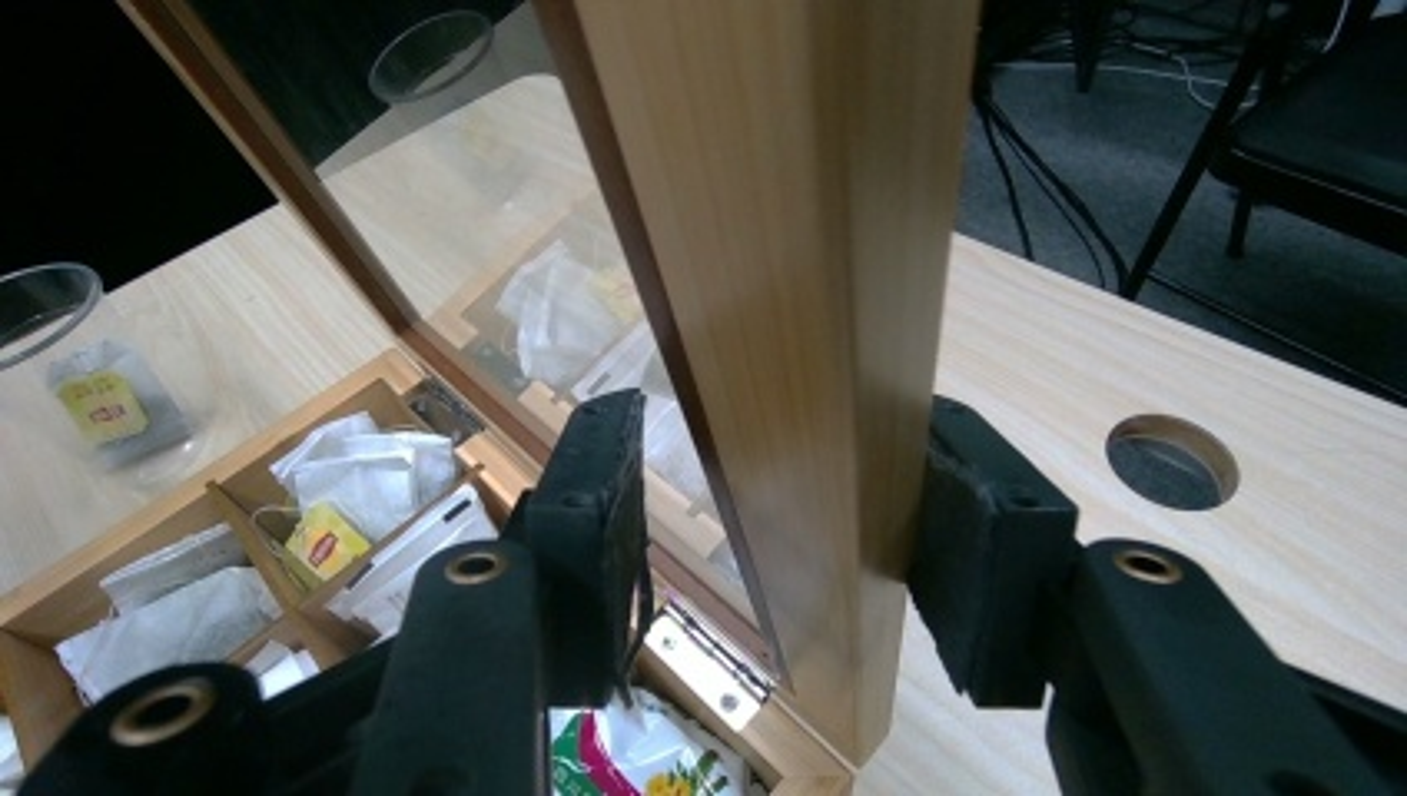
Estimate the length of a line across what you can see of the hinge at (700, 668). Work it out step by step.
Real size: about 1.4 cm
Edges: (686, 683), (724, 645)
Size in the image = sqrt((724 - 686)^2 + (683 - 645)^2) = 54 px
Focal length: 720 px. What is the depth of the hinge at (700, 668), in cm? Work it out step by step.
Distance from the camera = focal length * real size / size in the image = 720 * 1.4 / 54 = 18.7 cm
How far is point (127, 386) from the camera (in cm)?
33.7
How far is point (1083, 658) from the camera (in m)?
0.068
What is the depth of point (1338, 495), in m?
0.286
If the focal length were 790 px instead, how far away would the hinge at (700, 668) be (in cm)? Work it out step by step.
Distance from the camera = focal length * real size / size in the image = 790 * 1.4 / 54 = 20.5 cm
